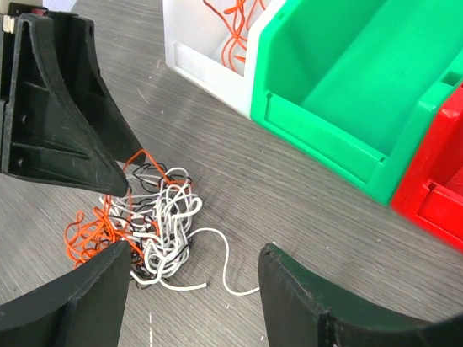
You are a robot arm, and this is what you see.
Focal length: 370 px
**how much further does the gripper need to advance to be level with the white bin @ x=197, y=34
(Unit: millimeters) Number only.**
258

**how much left or right till im lined up with the white bin @ x=197, y=34
(Unit: millimeters) Number only. Use signs: + is right.**
+2

